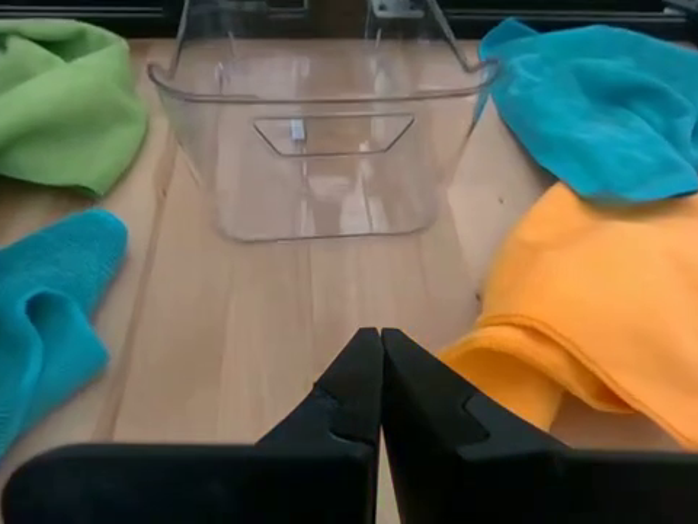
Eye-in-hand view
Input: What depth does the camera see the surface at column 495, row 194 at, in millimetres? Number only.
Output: 325
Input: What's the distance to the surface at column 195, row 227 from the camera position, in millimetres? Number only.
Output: 291
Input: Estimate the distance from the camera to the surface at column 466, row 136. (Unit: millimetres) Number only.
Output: 246
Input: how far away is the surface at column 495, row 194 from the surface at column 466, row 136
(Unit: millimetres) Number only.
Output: 90
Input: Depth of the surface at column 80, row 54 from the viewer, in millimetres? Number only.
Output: 349
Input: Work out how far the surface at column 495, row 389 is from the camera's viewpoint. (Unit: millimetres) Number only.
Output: 191
